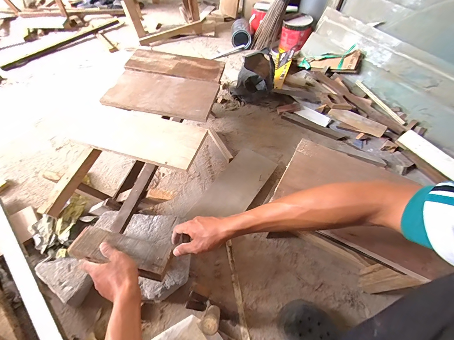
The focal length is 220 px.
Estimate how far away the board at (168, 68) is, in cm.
80.3
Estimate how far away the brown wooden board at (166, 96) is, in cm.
71.2
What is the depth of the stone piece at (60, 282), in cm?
53.8
